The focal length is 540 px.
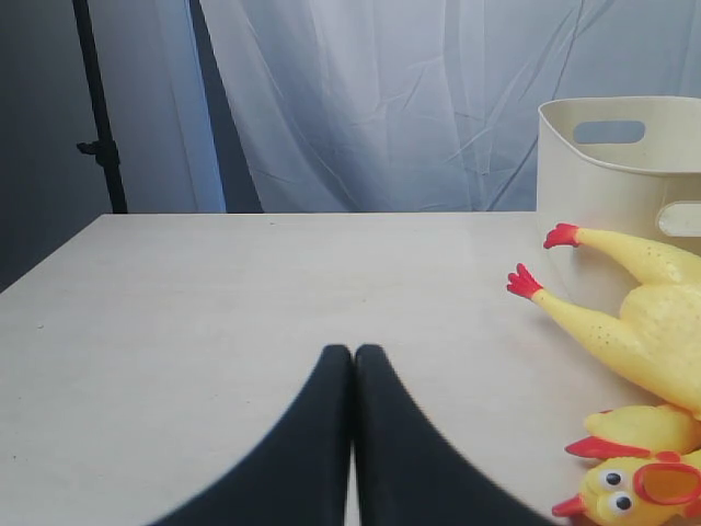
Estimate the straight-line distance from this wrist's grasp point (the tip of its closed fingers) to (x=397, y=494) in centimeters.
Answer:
5.5

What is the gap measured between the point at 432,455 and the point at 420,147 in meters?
0.785

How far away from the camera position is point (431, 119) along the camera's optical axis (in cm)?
80.8

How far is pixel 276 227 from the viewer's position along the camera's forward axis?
2.232 ft

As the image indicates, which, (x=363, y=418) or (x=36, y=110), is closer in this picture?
(x=363, y=418)

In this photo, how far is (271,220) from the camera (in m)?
0.699

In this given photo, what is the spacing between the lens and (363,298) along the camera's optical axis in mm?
522

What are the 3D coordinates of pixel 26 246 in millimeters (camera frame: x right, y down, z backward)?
(-735, 19, -1240)

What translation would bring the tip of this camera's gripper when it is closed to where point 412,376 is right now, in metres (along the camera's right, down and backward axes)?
(0.047, 0.075, -0.298)

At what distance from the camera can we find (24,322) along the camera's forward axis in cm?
51.4

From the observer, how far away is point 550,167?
52.4 centimetres

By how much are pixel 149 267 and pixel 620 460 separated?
1.595 ft

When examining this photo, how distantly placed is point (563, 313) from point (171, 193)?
88.7 centimetres

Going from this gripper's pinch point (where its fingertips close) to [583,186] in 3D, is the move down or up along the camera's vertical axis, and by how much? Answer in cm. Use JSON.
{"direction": "up", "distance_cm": 7.3}

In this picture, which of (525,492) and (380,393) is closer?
(380,393)

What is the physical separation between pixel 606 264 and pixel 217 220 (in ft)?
1.540

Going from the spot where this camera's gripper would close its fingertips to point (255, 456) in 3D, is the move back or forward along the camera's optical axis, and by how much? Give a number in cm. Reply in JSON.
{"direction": "back", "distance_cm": 4.5}

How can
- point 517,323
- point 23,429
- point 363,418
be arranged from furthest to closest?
point 517,323 → point 23,429 → point 363,418

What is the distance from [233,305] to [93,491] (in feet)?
0.688

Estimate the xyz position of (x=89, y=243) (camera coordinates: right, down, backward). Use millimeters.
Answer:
(-319, 7, -665)

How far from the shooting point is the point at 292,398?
404 mm

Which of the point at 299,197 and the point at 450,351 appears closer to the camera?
the point at 450,351

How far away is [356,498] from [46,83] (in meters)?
1.146

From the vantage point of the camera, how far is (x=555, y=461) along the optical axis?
341 millimetres

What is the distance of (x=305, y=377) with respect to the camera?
423 millimetres

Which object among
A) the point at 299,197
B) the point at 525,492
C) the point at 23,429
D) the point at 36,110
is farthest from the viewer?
the point at 36,110

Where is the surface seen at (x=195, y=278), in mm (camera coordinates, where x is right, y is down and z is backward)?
(-164, 44, -574)
